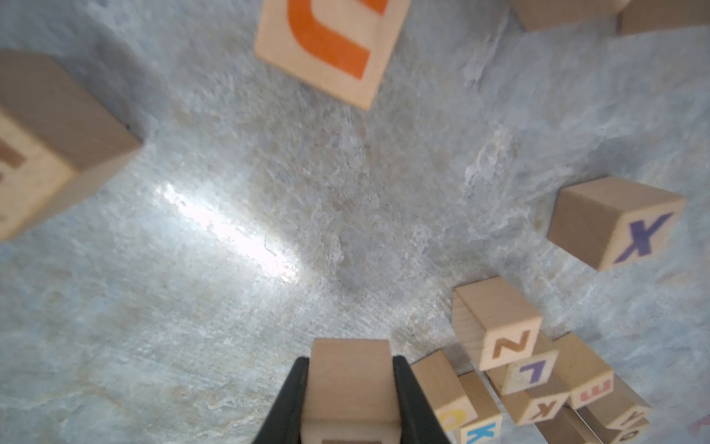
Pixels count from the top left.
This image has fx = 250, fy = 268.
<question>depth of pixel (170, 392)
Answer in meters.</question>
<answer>~0.139 m</answer>
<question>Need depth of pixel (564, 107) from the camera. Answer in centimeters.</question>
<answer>~10.5 cm</answer>
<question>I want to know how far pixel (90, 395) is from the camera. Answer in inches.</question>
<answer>~5.1 in</answer>
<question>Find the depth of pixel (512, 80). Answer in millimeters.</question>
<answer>~96 mm</answer>
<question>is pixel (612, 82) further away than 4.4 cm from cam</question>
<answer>yes</answer>
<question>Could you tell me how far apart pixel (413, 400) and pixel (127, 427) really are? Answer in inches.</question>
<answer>~7.1 in</answer>
